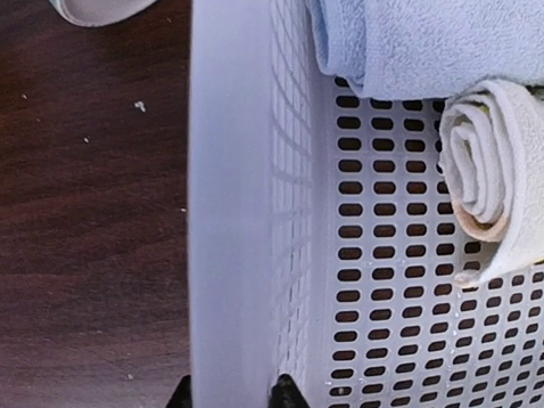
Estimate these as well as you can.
Q: From where the camera sits, is the yellow-green patterned roll at column 510, row 181 farther or closer than the white basket at column 225, row 198?
A: farther
Q: When the white basket at column 225, row 198 is moved to the yellow-green patterned roll at column 510, row 181, does it go right or left in the photo?
A: right
